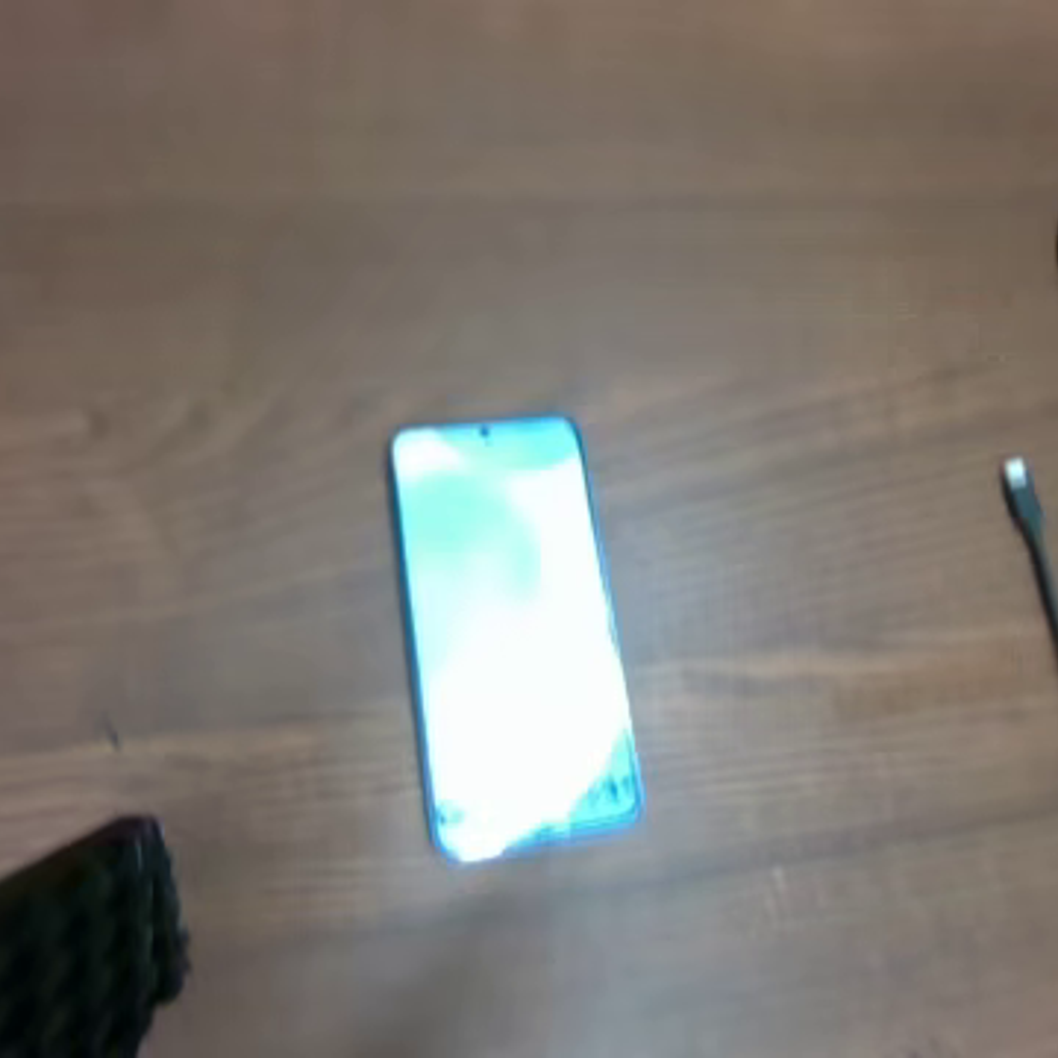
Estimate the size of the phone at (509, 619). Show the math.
Actual size ≈ 15.9 cm
Edge pixels: (481, 423), (541, 842)
Apparent size = √((541 - 481)² + (842 - 423)²) = 423 px
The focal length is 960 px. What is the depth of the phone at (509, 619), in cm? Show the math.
Depth = focal length × actual size / apparent size = 960 × 15.9 / 423 = 36.1 cm
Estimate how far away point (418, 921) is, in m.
0.330
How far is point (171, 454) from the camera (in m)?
0.354
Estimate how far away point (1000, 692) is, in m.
0.404
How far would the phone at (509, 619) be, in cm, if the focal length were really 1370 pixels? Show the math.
Depth = focal length × actual size / apparent size = 1370 × 15.9 / 423 = 51.5 cm
